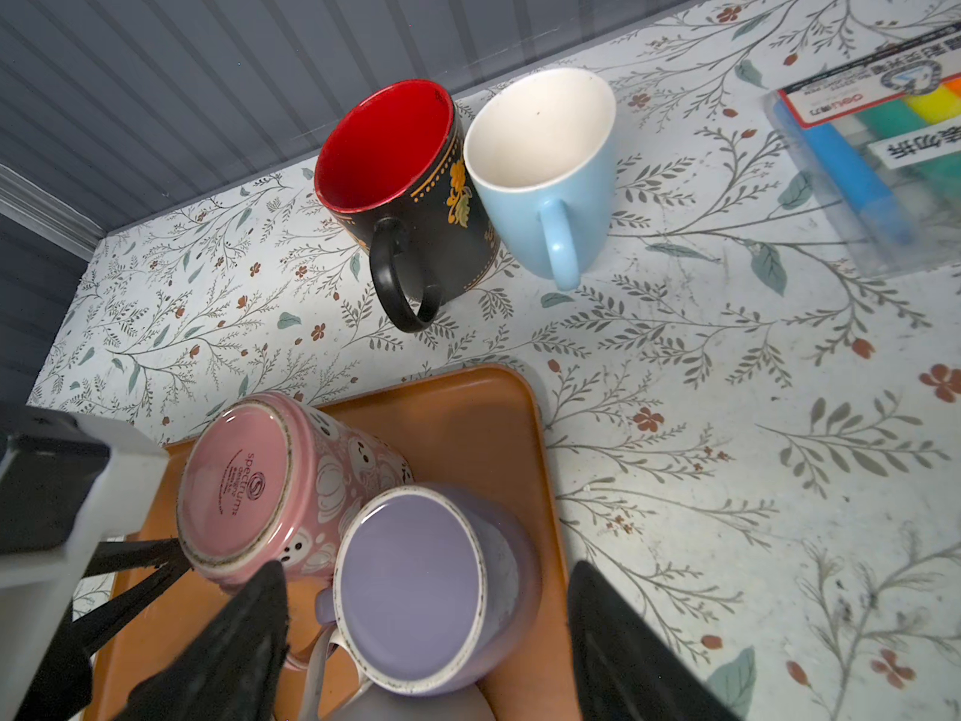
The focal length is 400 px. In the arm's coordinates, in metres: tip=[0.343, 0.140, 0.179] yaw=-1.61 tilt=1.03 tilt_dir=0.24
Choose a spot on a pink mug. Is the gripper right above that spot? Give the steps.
Pink mug: at (257, 487)
Spot straight below the gripper: (531, 584)
Offset right in the picture: about -0.109 m
Offset up in the picture: about 0.039 m
Picture right, in the arm's axes = (cos(yaw), sin(yaw)) = (cos(-1.61), sin(-1.61)) = (-0.039, -0.999)
Picture up, in the arm's axes = (-sin(yaw), cos(yaw)) = (0.999, -0.039)
Move = offset right * picture right + offset up * picture up = -0.109 * (-0.039, -0.999) + 0.039 * (0.999, -0.039) = (0.043, 0.107) m
Goal = tip + move = (0.343, 0.140) + (0.043, 0.107) = (0.386, 0.247) m
Length of the move = sqrt(0.043^2 + 0.107^2) = 0.115 m
Lined up (within 0.02 m)? 0.115 >= 0.02, so no
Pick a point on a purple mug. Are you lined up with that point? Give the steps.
Purple mug: at (414, 586)
Spot straight below the gripper: (531, 584)
Offset right in the picture: about -0.040 m
Offset up in the picture: about -0.001 m
Picture right, in the arm's axes = (cos(yaw), sin(yaw)) = (cos(-1.61), sin(-1.61)) = (-0.039, -0.999)
Picture up, in the arm's axes = (-sin(yaw), cos(yaw)) = (0.999, -0.039)
Move = offset right * picture right + offset up * picture up = -0.040 * (-0.039, -0.999) + (-0.001) * (0.999, -0.039) = (0.001, 0.040) m
Goal = tip + move = (0.343, 0.140) + (0.001, 0.040) = (0.344, 0.180) m
Length of the move = sqrt(0.001^2 + 0.040^2) = 0.040 m
Lined up (within 0.02 m)? 0.040 >= 0.02, so no
